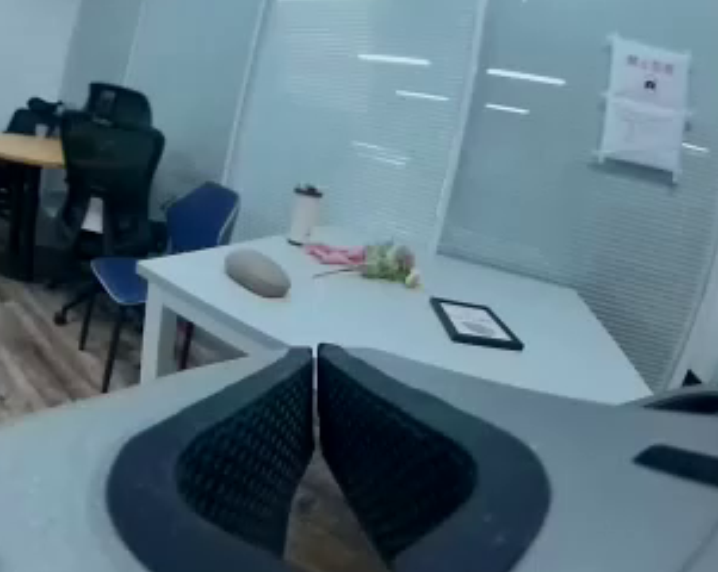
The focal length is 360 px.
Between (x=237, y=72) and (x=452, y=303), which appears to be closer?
(x=452, y=303)

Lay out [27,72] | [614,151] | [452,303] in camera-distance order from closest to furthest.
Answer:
[452,303] → [614,151] → [27,72]

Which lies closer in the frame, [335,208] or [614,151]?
[614,151]

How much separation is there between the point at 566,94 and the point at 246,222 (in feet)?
5.003

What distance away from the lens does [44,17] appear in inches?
67.40

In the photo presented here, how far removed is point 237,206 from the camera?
52.91 inches

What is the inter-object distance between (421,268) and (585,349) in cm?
54.7

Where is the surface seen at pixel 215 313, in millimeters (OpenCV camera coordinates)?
(-240, 55, 600)

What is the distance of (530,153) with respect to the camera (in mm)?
1255

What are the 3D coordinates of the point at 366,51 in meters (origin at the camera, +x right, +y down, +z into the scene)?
(0.058, -0.995, 1.328)

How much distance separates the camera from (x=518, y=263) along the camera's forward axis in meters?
1.374

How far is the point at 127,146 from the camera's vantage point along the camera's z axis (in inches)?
48.45

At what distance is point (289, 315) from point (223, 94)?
1.529 metres

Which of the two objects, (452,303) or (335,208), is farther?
(335,208)

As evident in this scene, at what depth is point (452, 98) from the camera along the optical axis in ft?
4.208

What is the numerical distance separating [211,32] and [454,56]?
136.3 cm

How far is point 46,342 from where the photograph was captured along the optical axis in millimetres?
1274

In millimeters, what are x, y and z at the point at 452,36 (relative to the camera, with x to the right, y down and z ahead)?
(413, -968, 1209)

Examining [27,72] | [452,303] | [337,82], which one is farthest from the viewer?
[27,72]

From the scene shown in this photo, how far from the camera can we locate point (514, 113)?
1231mm

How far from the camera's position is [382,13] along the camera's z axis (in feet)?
4.121

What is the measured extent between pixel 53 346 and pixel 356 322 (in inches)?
55.84

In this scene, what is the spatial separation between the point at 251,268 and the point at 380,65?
113.6cm
